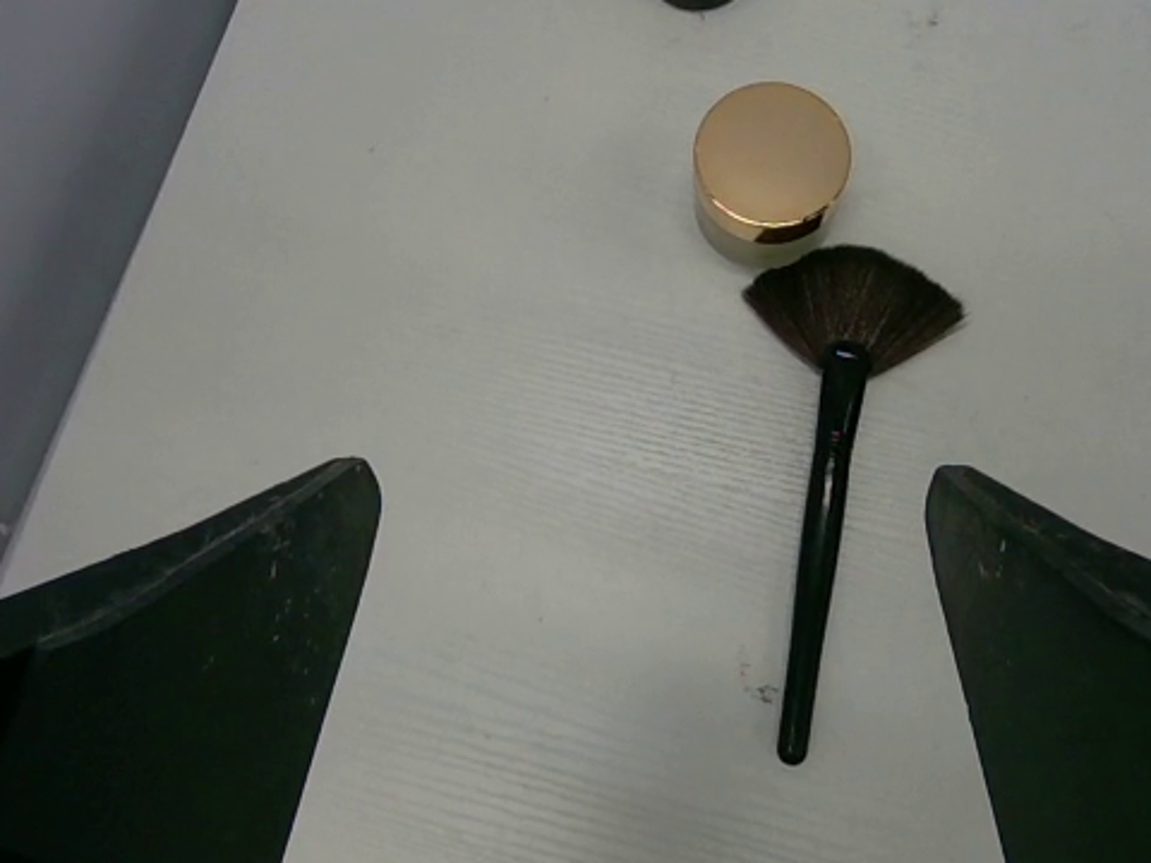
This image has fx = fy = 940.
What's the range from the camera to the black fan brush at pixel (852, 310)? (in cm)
34.8
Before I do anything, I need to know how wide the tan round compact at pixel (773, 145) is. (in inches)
2.1
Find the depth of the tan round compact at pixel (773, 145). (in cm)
32.4
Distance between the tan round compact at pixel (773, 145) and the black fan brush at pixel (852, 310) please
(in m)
0.068
